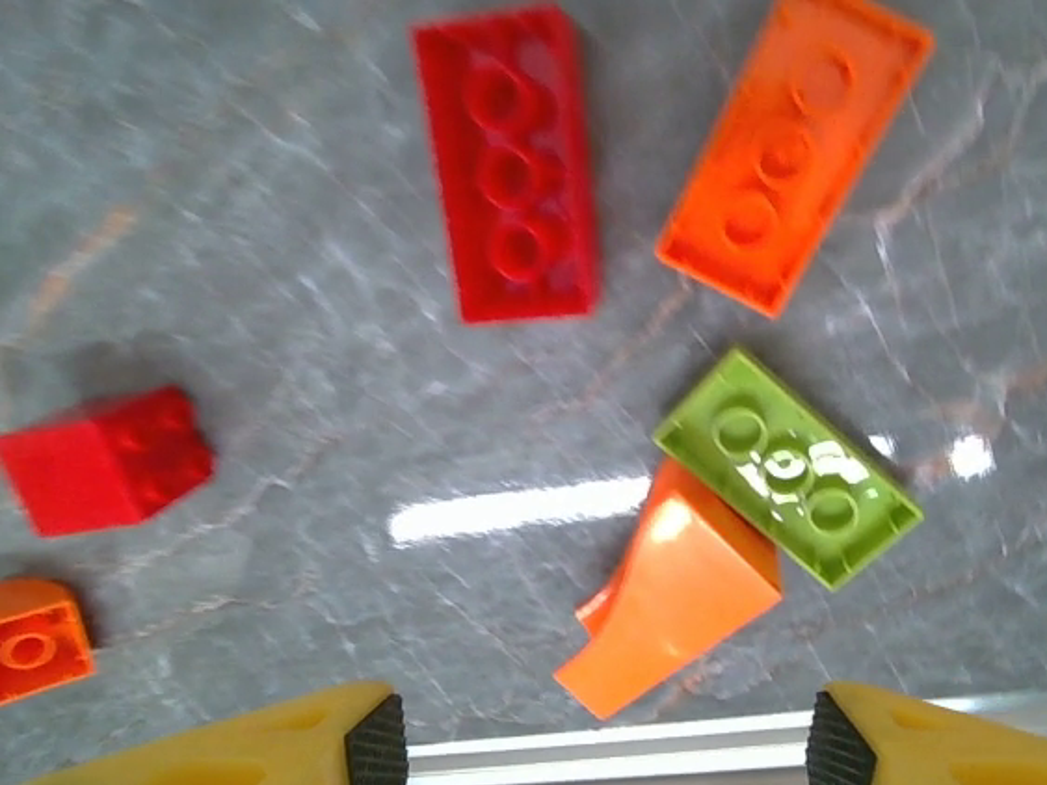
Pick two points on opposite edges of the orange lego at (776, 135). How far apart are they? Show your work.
Real size ≈ 3.2 cm
Endpoints: (725, 109), (855, 177)
Size in pixels = √((855 - 725)² + (177 - 109)²) = 147 px
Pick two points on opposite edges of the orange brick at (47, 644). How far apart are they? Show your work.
Real size ≈ 3.7 cm
Endpoints: (47, 581), (47, 689)
Size in pixels = 689 - 581 = 108 px
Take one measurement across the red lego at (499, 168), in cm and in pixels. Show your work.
Real size ≈ 3.2 cm
Endpoints: (440, 177), (586, 157)
Size in pixels = √((586 - 440)² + (177 - 157)²) = 147 px
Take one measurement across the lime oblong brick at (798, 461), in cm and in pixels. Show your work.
Real size ≈ 3.2 cm
Endpoints: (749, 519), (830, 425)
Size in pixels = √((830 - 749)² + (519 - 425)²) = 124 px
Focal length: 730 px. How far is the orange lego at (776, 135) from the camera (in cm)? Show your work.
Depth = focal length · real size / size in pixels = 730 · 3.2 / 147 = 15.9 cm
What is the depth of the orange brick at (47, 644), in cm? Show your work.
Depth = focal length · real size / size in pixels = 730 · 3.7 / 108 = 25.0 cm
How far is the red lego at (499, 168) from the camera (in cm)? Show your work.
Depth = focal length · real size / size in pixels = 730 · 3.2 / 147 = 15.9 cm
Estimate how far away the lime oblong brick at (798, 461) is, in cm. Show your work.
Depth = focal length · real size / size in pixels = 730 · 3.2 / 124 = 18.8 cm
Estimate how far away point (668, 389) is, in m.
0.193
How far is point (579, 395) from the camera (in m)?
0.198
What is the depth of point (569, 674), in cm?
19.4
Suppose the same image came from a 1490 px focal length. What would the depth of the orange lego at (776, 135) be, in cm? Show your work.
Depth = focal length · real size / size in pixels = 1490 · 3.2 / 147 = 32.4 cm
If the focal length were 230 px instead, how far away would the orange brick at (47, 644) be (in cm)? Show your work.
Depth = focal length · real size / size in pixels = 230 · 3.7 / 108 = 7.9 cm
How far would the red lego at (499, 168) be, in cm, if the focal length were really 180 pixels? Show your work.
Depth = focal length · real size / size in pixels = 180 · 3.2 / 147 = 3.9 cm
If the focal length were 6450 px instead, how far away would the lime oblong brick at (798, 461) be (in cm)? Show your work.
Depth = focal length · real size / size in pixels = 6450 · 3.2 / 124 = 166.5 cm
